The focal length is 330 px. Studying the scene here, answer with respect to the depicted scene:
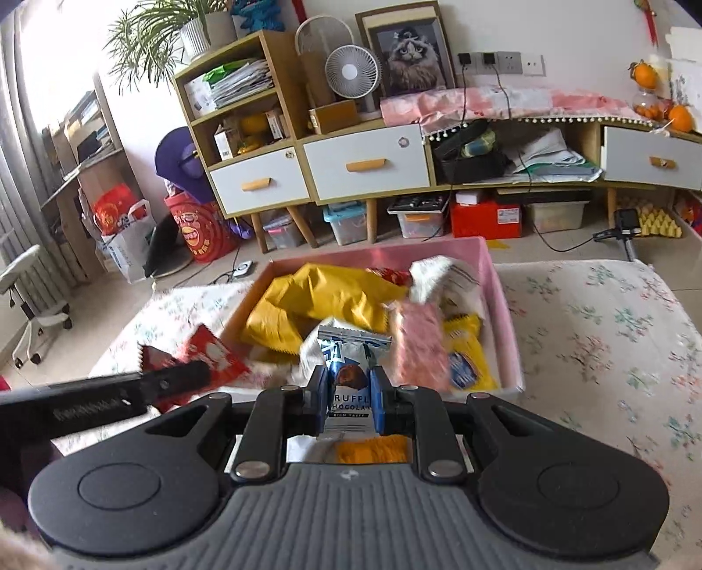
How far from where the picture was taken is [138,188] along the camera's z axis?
1.549 metres

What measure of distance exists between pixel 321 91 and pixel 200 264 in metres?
0.933

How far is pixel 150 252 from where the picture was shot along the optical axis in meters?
1.312

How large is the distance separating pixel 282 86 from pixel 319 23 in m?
0.322

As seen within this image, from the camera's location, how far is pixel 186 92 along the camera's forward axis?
0.900 metres

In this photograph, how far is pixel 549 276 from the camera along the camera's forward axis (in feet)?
1.028

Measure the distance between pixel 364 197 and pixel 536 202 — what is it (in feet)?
1.816

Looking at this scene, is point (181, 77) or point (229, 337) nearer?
point (229, 337)

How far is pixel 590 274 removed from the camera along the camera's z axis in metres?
0.296

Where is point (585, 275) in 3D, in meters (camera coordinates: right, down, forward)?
(0.267, -0.026, 0.297)

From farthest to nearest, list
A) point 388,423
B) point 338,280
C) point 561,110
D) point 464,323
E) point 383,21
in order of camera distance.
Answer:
point 383,21, point 561,110, point 338,280, point 464,323, point 388,423

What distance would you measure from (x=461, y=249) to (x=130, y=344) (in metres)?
0.480

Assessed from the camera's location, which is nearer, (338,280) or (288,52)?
(338,280)

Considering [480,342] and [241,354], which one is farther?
[241,354]

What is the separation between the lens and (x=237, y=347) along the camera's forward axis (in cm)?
30.5

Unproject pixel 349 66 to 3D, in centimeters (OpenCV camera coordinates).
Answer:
(0.3, -73.2, 84.2)

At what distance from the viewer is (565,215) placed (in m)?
0.878

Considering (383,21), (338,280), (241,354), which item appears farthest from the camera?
(383,21)

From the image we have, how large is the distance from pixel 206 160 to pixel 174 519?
49.48 inches

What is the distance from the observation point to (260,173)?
1037mm

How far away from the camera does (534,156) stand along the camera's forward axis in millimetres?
791

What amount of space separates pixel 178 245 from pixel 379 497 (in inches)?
73.85

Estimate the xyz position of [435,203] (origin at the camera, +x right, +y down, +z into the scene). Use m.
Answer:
(0.277, -0.298, 0.973)
